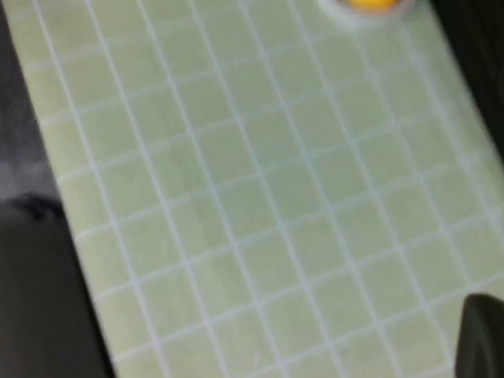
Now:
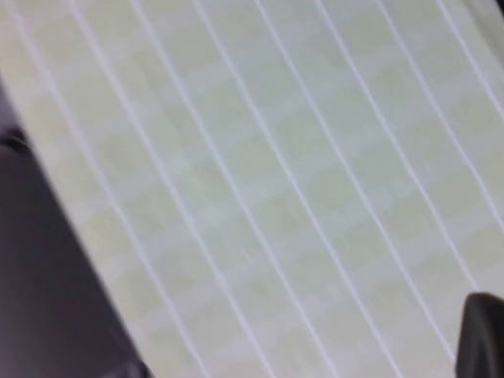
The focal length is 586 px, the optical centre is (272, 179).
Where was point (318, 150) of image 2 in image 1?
[335, 268]
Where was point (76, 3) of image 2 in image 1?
[135, 104]
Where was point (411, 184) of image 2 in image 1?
[420, 314]
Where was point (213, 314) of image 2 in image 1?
out of view
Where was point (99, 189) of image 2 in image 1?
[125, 276]
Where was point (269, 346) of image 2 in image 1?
out of view
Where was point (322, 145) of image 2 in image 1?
[339, 264]
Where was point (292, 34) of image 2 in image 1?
[324, 158]
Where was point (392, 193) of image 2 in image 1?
[401, 320]
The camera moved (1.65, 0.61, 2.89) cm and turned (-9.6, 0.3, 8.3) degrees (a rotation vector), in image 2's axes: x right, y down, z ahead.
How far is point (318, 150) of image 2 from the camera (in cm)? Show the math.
Match in image 1: (335, 268)
Lens distortion: small
Without the rotation = (335, 268) rotated by (9.6, -0.3, -8.3) degrees = (336, 160)
Disparity in x = 336 - 318 = 18 px
Pixels from centre = 336 - 272 = 64 px
Depth = (focal length * move right - pixels from centre * move ahead) / disparity = (586 * 1.65 - 64 * 2.89) / 18 = (966.9 - 184.96) / 18 = 781.94 / 18 = 43.4 cm
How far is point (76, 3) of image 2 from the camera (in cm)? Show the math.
Match in image 1: (135, 104)
Lens distortion: small
Without the rotation = (135, 104) rotated by (9.6, -0.3, -8.3) degrees = (110, 23)
Disparity in x = 110 - 76 = 34 px
Pixels from centre = 110 - 272 = -162 px
Depth = (focal length * move right - pixels from centre * move ahead) / disparity = (586 * 1.65 - (-162) * 2.89) / 34 = (966.9 - (-468.18)) / 34 = 1435.08 / 34 = 42.2 cm
